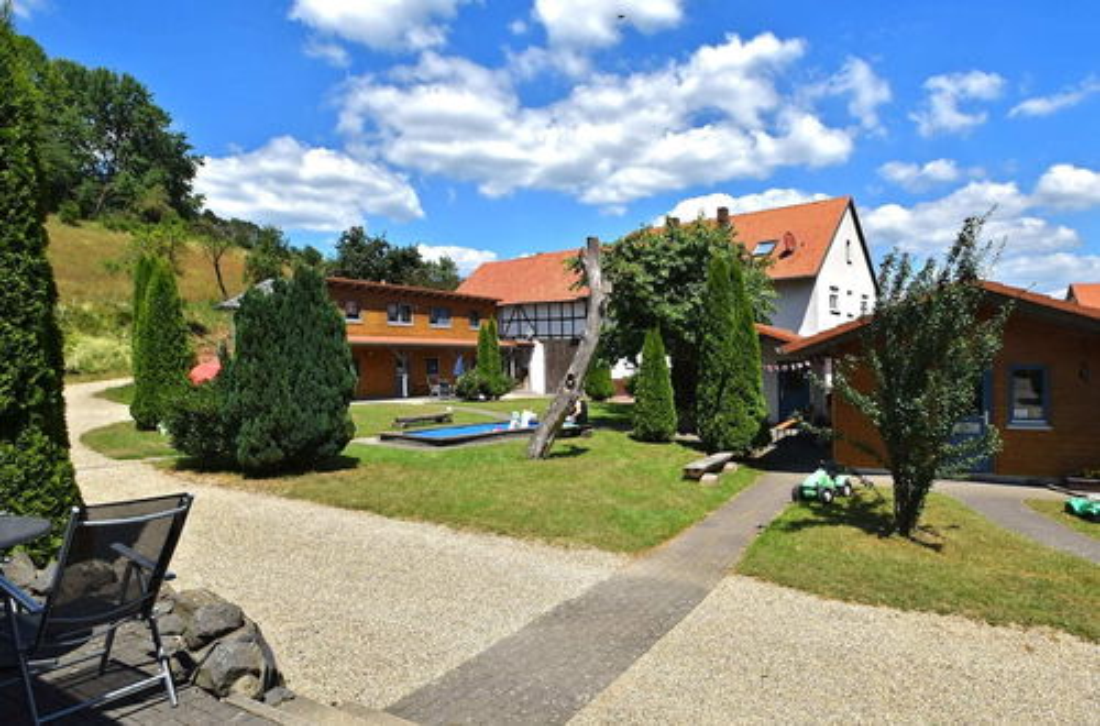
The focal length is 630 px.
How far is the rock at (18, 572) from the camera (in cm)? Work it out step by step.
Edge pixels: (0, 569), (37, 569)
True size ≈ 31.7 cm
Size in the image = 37 - 0 = 37 px
Distance from the camera = focal length · true size / size in the image = 630 · 31.7 / 37 = 539.8 cm
